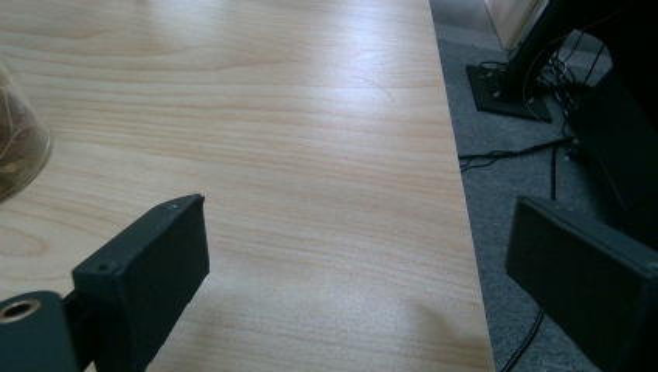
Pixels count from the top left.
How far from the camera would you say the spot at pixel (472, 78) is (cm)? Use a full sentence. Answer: Looking through the camera, the spot at pixel (472, 78) is about 138.5 centimeters away.
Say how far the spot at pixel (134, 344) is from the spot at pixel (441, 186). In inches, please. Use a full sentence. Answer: The segment joining the spot at pixel (134, 344) and the spot at pixel (441, 186) has a length of 4.9 inches.
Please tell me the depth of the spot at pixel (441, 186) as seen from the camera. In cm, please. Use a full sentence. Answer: The estimated depth of the spot at pixel (441, 186) from the camera is 14.8 centimeters.
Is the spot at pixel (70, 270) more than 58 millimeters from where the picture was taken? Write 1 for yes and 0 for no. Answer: 1
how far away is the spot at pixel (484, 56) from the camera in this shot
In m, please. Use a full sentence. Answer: The distance between the lens and the spot at pixel (484, 56) is 1.559 meters.
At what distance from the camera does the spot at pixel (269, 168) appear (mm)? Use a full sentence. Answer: In this image, the depth of the spot at pixel (269, 168) is roughly 143 millimeters.
